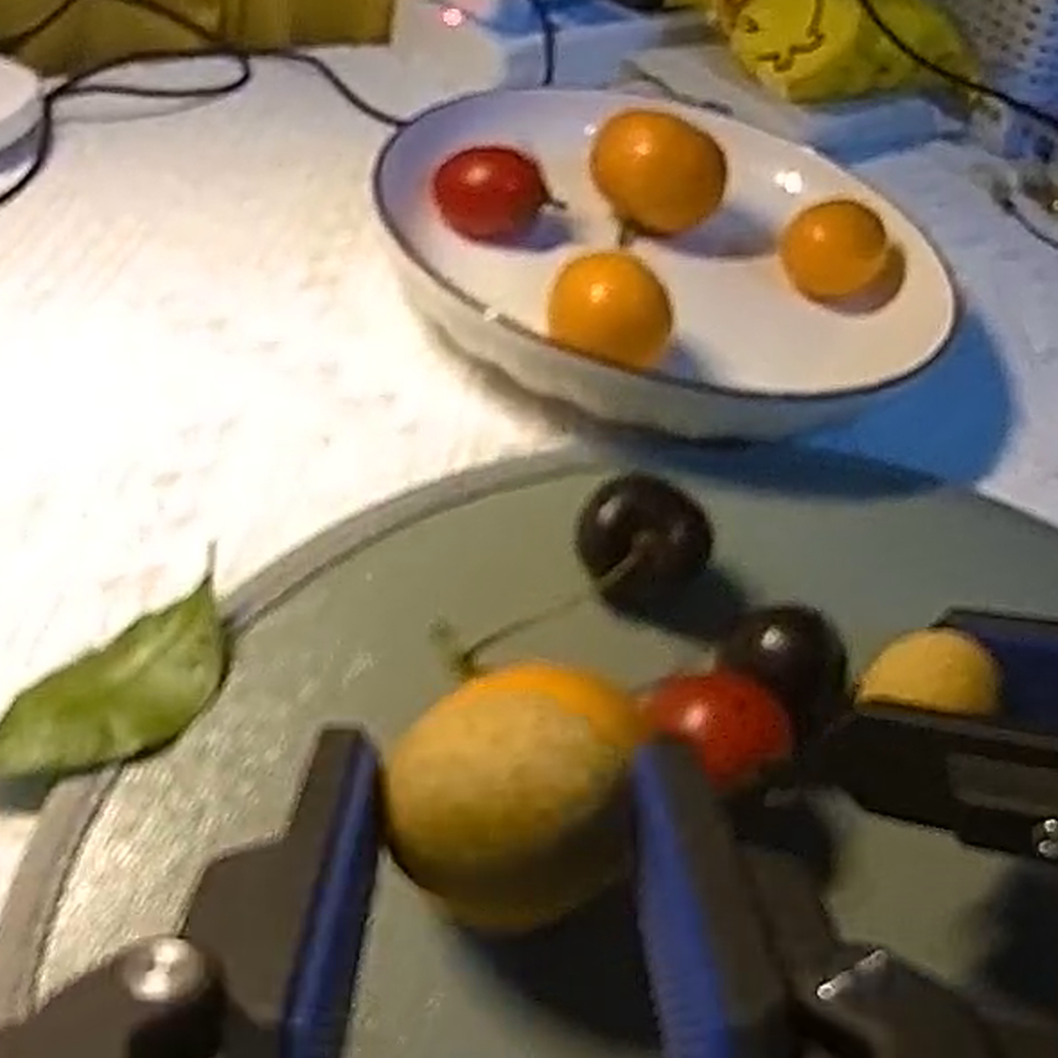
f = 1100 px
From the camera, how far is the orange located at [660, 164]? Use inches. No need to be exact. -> ~13 inches
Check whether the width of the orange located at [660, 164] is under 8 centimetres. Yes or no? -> yes
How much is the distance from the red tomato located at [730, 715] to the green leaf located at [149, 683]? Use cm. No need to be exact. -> ~10 centimetres
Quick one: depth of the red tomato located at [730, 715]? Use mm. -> ~183 millimetres
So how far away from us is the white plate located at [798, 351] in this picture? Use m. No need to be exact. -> ~0.31 metres
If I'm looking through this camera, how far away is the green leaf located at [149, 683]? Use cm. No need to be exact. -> ~20 centimetres
